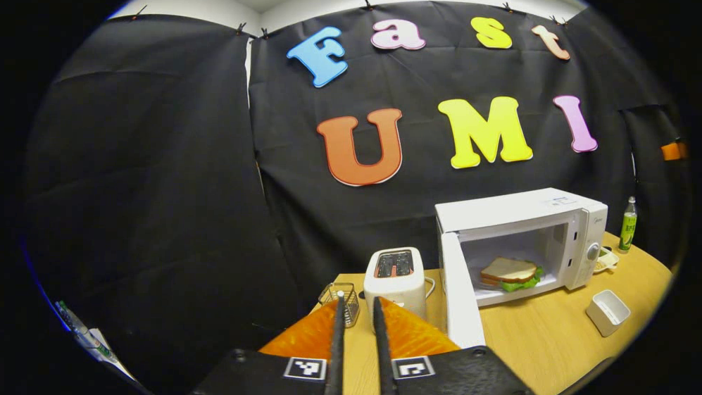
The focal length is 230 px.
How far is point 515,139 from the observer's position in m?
0.648

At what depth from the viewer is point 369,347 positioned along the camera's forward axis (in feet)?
1.179

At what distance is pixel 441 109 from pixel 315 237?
0.711 m

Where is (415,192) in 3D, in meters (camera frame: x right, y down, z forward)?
(0.219, -0.020, 0.748)

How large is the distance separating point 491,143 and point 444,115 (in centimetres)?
20.6

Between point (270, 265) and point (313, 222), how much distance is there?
246 mm

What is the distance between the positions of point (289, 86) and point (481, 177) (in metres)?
0.829

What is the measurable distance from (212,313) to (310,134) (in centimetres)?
79.5

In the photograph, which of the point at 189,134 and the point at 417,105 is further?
the point at 417,105

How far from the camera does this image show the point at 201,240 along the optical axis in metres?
0.572

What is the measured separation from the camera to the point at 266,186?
0.789 m

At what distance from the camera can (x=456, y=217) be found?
430 millimetres

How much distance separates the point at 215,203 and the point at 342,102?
1.932ft

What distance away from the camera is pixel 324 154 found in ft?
2.595

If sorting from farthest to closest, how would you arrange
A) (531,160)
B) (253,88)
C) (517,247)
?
(253,88) → (531,160) → (517,247)

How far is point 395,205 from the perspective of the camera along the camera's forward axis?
0.757 m

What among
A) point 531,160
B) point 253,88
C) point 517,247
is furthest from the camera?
point 253,88

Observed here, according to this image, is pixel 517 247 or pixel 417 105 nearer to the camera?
pixel 517 247

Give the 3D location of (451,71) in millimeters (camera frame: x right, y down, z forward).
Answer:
(372, -549, 666)

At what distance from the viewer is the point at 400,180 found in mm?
753

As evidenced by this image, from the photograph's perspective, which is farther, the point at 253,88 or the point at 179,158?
the point at 253,88

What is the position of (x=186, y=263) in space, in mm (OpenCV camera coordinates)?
(-501, 220, 517)

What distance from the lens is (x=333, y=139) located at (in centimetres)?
76.7
